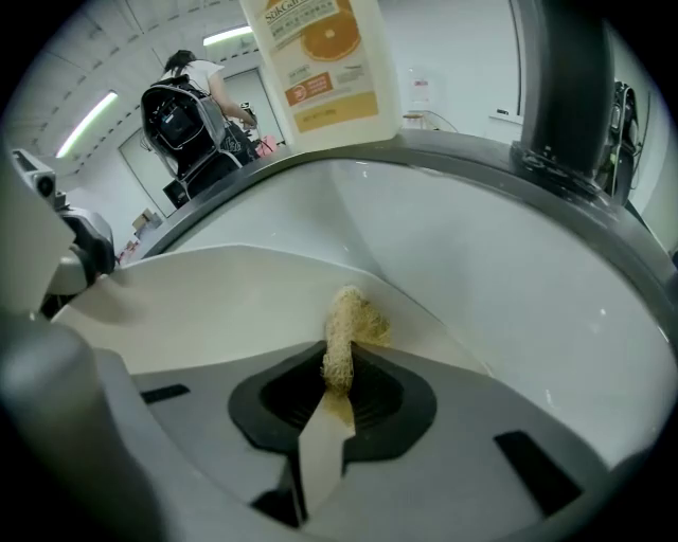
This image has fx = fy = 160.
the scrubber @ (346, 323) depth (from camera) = 11.2 cm
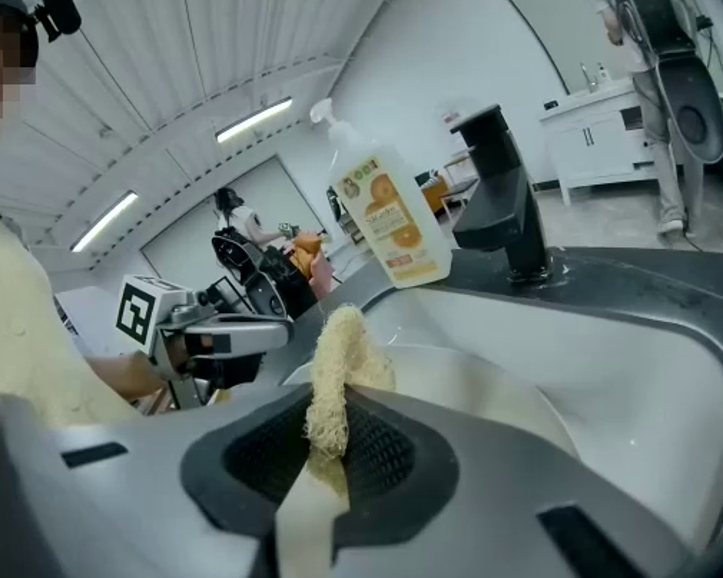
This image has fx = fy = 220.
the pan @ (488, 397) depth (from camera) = 26.2 cm
